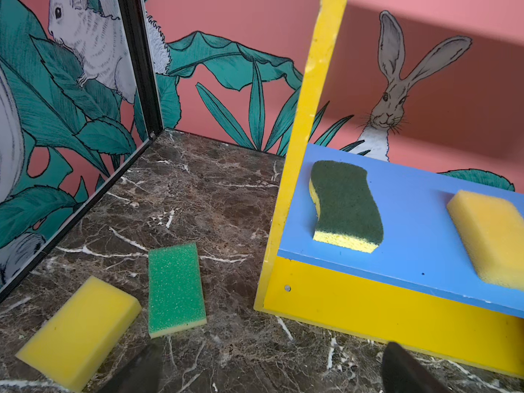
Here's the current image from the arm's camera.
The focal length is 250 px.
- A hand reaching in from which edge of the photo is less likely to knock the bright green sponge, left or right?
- right
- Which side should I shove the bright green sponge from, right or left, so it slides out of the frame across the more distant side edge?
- left
